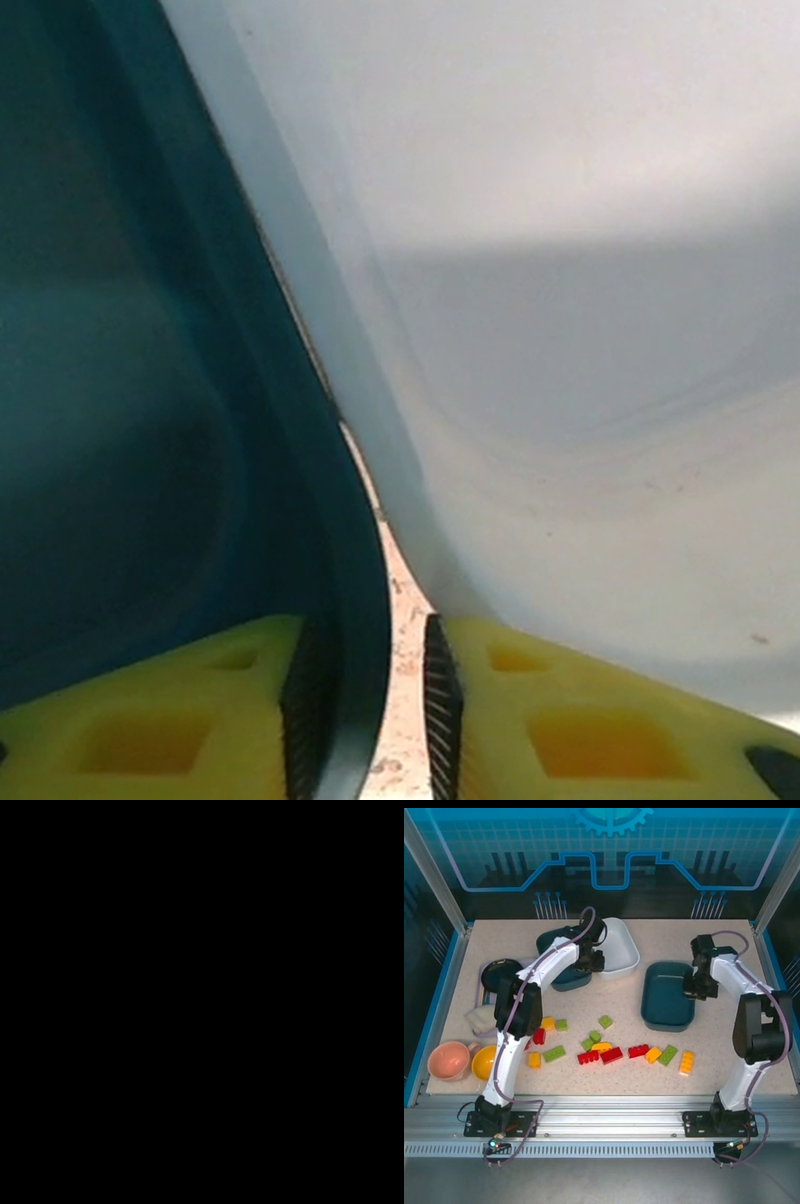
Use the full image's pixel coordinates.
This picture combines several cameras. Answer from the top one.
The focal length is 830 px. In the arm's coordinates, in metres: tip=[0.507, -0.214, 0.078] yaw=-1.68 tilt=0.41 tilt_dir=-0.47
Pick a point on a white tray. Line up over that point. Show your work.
White tray: at (701, 271)
Where the gripper would land: (364, 632)
Offset right in the image: about 0.069 m
Offset up in the image: about 0.045 m
Image right, in the arm's axes = (cos(yaw), sin(yaw)) = (cos(-1.68), sin(-1.68)) = (-0.109, -0.994)
Image up, in the arm's axes = (-sin(yaw), cos(yaw)) = (0.994, -0.109)
Move = offset right * image right + offset up * image up = 0.069 * (-0.109, -0.994) + 0.045 * (0.994, -0.109) = (0.037, -0.073) m
New position = tip + move = (0.507, -0.214) + (0.037, -0.073) = (0.544, -0.287) m
Distance to move = sqrt(0.037^2 + (-0.073)^2) = 0.082 m
Lined up before moving (within 0.02 m)? 0.082 >= 0.02, so no
